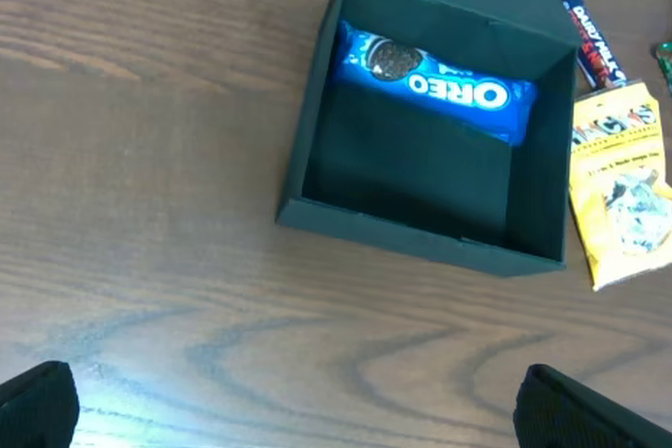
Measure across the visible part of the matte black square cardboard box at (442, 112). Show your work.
Physical span: about 20.7 cm
Opposite edges: (304, 104), (569, 121)
Apparent span = sqrt((569 - 304)^2 + (121 - 104)^2) = 266 px
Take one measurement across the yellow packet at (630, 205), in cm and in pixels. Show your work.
Physical span: about 16.1 cm
Opposite edges: (592, 96), (653, 269)
Apparent span = sqrt((653 - 592)^2 + (269 - 96)^2) = 183 px
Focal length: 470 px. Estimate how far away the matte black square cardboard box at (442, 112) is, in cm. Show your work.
Distance = focal length * physical span / apparent span = 470 * 20.7 / 266 = 36.6 cm
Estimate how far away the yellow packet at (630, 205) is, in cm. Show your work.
Distance = focal length * physical span / apparent span = 470 * 16.1 / 183 = 41.3 cm
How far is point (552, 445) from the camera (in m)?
0.082
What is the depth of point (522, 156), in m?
0.406
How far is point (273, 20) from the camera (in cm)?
41.5
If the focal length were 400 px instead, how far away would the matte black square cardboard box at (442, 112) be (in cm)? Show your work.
Distance = focal length * physical span / apparent span = 400 * 20.7 / 266 = 31.1 cm
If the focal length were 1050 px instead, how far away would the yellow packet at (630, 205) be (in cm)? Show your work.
Distance = focal length * physical span / apparent span = 1050 * 16.1 / 183 = 92.4 cm
